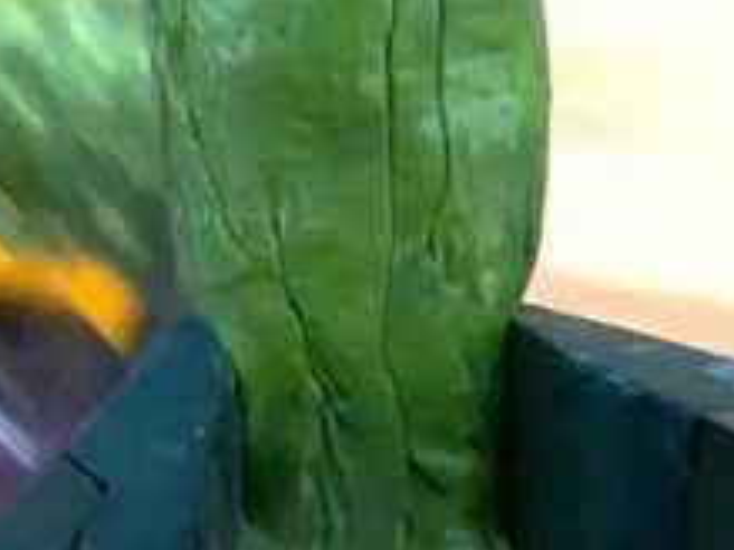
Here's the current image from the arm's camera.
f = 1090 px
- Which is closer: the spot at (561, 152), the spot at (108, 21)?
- The spot at (108, 21)
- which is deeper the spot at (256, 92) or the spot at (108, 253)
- The spot at (108, 253)
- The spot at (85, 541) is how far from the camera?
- 2.4 inches
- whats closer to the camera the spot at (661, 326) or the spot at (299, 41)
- The spot at (299, 41)
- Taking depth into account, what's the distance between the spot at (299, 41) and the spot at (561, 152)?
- 7.7 inches
